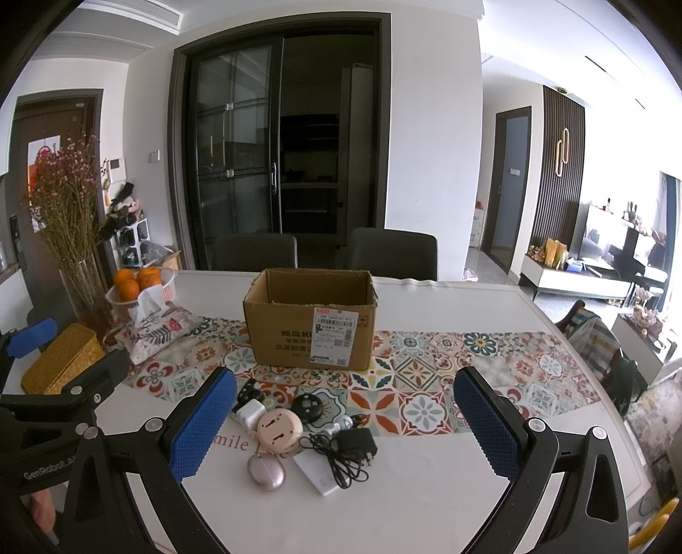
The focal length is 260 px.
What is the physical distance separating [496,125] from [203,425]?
13.893 feet

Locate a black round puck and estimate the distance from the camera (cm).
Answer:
[307, 407], 39.7 cm

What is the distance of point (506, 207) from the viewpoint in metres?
3.154

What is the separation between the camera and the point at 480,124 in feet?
4.103

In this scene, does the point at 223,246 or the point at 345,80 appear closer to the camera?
the point at 223,246

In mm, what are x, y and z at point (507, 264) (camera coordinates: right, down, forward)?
(2110, -375, 2920)

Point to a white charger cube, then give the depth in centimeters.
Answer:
(249, 413), 35.7 centimeters

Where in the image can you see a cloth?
(597, 337)

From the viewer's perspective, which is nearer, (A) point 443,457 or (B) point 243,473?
(B) point 243,473

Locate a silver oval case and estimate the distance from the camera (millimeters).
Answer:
[266, 471], 286 millimeters

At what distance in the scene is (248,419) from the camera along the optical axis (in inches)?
13.73

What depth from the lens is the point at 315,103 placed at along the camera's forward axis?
2.788m

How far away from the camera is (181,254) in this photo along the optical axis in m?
1.805

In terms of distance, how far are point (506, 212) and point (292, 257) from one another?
11.611 feet

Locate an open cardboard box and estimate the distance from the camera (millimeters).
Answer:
[311,318], 442 millimeters

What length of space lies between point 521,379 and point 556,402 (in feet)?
0.357

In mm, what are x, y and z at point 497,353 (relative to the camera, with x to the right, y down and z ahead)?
(366, 144, 544)

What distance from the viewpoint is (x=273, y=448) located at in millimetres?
328

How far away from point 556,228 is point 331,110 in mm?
3108

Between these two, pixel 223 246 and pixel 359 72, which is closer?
pixel 223 246

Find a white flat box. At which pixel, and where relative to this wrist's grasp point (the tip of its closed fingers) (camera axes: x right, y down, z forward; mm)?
[317, 473], offset (-39, 213, 173)

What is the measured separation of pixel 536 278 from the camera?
217.0cm

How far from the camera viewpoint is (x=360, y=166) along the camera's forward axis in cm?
165.6
